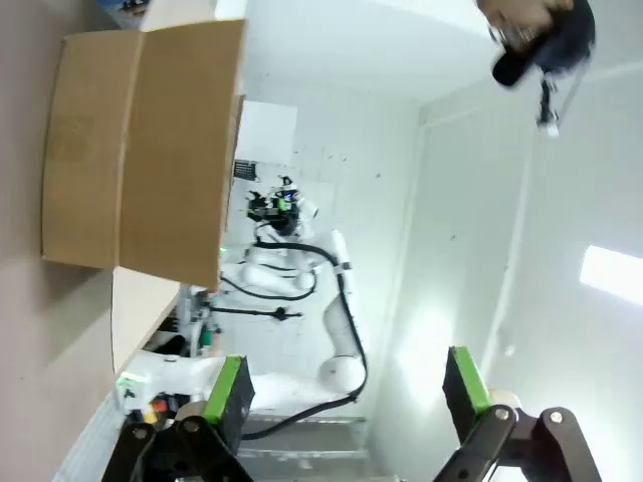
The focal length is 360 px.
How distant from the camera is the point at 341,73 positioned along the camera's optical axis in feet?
9.169

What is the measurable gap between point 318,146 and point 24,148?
10.224 ft

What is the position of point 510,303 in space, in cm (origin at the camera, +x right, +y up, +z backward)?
(109.6, -33.1, -189.5)

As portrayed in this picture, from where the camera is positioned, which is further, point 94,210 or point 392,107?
point 392,107

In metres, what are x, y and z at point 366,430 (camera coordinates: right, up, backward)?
(0.519, -2.120, -3.821)

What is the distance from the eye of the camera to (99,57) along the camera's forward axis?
0.940 feet

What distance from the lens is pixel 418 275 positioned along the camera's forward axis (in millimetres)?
3113

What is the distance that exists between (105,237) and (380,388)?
378.9cm

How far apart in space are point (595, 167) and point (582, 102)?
0.341m

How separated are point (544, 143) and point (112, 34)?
79.47 inches

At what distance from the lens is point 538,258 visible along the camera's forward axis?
170.6cm

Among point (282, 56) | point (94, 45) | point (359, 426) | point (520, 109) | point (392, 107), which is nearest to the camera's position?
point (94, 45)

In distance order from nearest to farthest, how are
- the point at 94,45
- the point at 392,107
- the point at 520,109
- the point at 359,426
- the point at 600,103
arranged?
the point at 94,45 < the point at 600,103 < the point at 520,109 < the point at 392,107 < the point at 359,426

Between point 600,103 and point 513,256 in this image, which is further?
point 513,256

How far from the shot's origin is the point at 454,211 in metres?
2.620

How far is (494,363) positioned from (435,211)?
4.580 feet

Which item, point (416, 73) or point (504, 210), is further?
point (416, 73)

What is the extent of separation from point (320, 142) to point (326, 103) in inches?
14.40

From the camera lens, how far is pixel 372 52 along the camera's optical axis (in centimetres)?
228.8

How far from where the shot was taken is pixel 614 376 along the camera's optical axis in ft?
3.606

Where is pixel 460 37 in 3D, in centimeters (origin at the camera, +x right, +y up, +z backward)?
(85.1, 127.5, -185.7)

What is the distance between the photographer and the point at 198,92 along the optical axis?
0.302 metres

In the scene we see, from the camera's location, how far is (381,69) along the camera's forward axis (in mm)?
2586
